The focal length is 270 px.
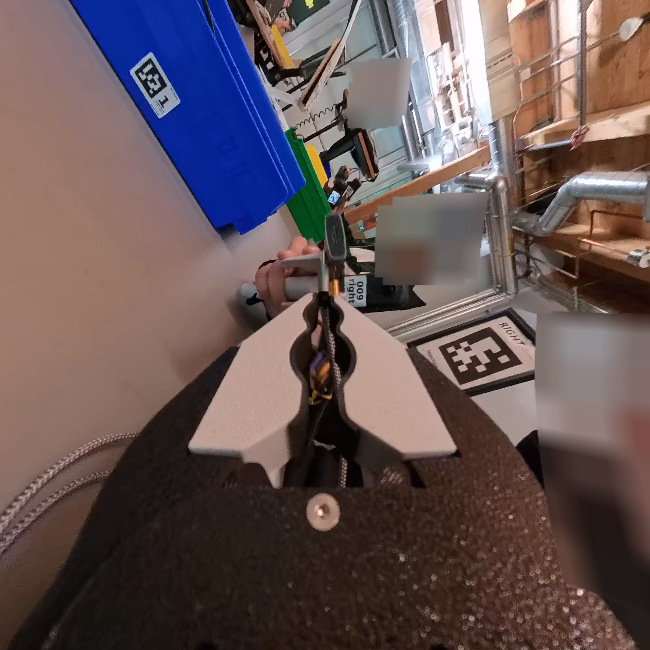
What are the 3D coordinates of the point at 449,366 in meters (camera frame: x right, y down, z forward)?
(0.341, 0.115, 0.747)

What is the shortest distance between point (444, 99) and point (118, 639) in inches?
251.48

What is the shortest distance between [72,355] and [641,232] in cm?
432.0

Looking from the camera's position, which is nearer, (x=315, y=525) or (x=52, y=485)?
(x=315, y=525)

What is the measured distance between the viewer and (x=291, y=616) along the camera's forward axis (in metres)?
0.039

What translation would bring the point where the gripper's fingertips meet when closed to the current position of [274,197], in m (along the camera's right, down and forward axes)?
(-0.056, -0.126, 0.148)

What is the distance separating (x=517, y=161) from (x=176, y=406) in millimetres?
4558

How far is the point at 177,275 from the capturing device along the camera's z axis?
239 millimetres

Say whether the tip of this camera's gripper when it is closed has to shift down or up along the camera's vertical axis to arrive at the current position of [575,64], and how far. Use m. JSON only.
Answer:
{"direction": "up", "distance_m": 2.634}

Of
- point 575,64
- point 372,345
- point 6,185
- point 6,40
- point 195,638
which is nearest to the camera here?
point 195,638

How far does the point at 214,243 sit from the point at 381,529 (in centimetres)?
33.2

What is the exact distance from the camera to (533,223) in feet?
10.154

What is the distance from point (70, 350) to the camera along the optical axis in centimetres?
14.2

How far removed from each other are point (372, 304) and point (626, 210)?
392.8 centimetres

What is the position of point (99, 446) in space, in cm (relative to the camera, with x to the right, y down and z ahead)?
(-11.5, 6.2, 13.9)

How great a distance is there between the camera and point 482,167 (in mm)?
3822

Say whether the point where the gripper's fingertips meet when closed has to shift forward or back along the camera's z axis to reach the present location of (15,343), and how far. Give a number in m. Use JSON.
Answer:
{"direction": "back", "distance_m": 0.029}

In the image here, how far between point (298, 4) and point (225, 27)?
7020mm

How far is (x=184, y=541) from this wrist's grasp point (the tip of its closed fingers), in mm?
120

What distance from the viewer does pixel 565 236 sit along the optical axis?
322.9 centimetres

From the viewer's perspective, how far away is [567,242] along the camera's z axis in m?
3.136

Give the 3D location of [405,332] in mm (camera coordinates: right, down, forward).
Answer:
(1237, 112, 4195)

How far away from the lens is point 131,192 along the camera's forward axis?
224 millimetres

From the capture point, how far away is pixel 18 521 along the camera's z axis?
106 mm

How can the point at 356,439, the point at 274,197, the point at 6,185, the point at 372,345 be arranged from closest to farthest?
the point at 356,439 → the point at 372,345 → the point at 6,185 → the point at 274,197

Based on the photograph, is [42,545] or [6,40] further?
[6,40]

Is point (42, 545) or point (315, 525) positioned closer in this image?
point (315, 525)
